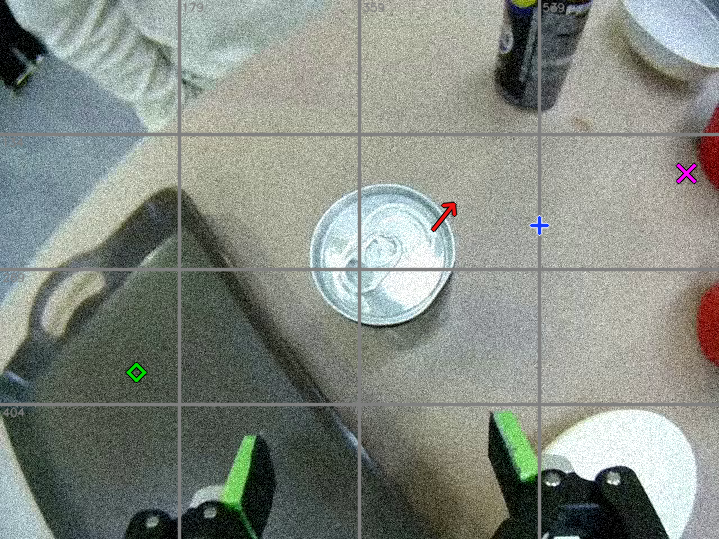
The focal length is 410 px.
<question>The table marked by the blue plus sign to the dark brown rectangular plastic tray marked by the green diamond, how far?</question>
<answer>About 0.287 m</answer>
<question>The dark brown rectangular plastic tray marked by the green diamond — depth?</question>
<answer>About 0.242 m</answer>
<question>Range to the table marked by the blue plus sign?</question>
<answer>About 0.251 m</answer>
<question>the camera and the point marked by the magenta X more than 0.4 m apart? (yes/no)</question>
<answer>No</answer>
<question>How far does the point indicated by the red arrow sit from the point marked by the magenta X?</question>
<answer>About 0.222 m</answer>
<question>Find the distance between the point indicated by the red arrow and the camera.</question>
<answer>About 0.257 m</answer>
